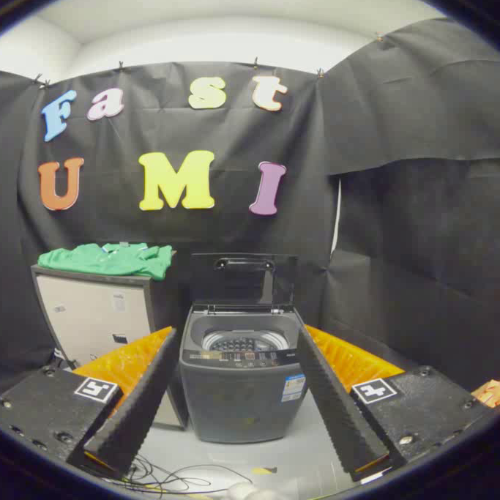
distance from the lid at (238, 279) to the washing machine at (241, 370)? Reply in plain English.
The direct distance between the lid at (238, 279) and the washing machine at (241, 370) works out to 36.2 cm.
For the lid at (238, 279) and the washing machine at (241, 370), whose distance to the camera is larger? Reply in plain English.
Between the washing machine at (241, 370) and the lid at (238, 279), the one that lies farther from the camera is the lid.
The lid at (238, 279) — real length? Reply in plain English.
The true length of the lid at (238, 279), not its pixel size, is 35.3 cm.
